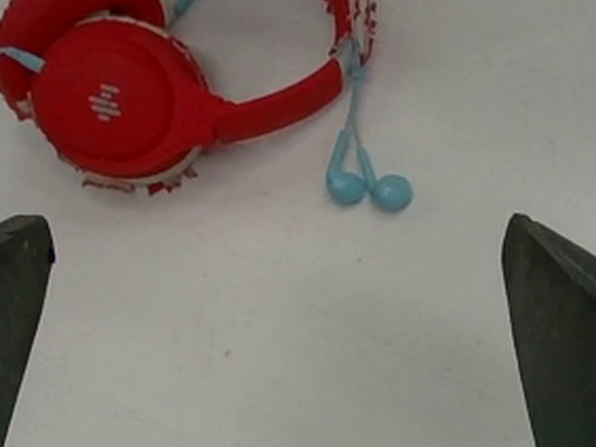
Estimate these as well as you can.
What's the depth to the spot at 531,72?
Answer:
About 38.4cm.
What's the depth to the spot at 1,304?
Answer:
About 12.9cm.
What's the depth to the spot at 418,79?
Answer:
About 40.3cm.
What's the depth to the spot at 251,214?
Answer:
About 40.3cm.
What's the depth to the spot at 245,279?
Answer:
About 38.9cm.
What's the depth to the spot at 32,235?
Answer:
About 14.3cm.
